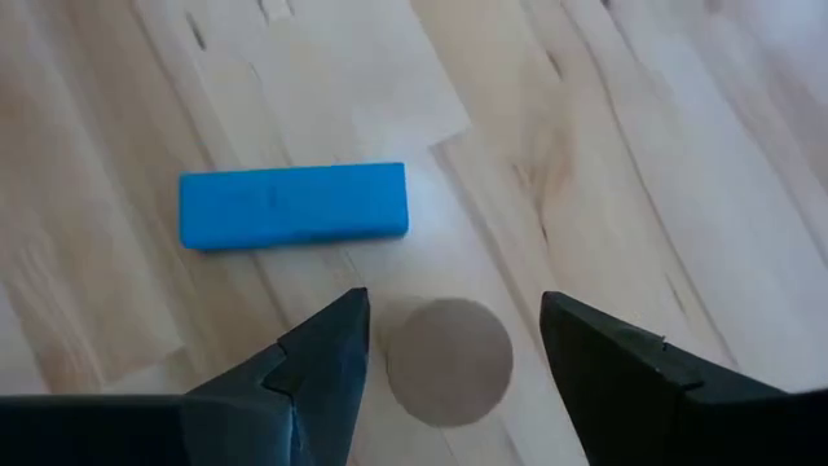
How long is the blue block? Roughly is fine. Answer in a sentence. It measures roughly 7cm.
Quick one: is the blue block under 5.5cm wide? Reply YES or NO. YES.
